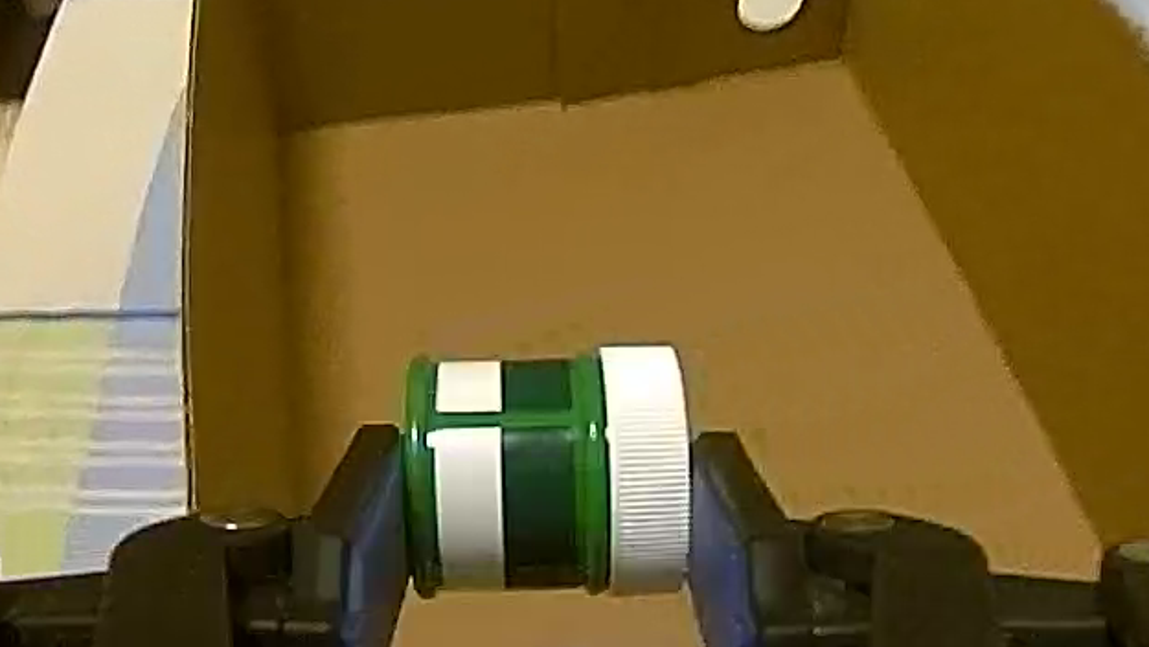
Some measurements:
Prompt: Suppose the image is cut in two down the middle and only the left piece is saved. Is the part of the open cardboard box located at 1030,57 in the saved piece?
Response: no

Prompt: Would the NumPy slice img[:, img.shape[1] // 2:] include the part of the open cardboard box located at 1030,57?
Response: yes

